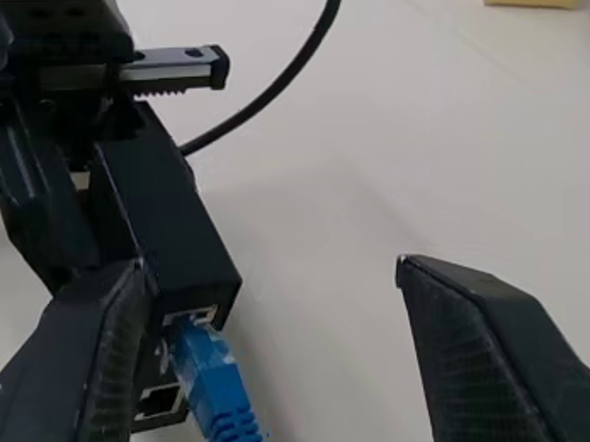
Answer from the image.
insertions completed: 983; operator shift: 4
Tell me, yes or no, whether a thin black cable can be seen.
Yes, a thin black cable is visible.

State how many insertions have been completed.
983 insertions

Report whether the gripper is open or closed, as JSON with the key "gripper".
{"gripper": "open"}

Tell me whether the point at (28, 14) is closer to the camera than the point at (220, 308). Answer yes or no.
No

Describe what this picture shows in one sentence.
A blue connector sits at an opening in a black, block-shaped device on a pale surface, with dark gripper fingers at the lower left and right.

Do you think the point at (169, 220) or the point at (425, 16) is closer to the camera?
The point at (169, 220)

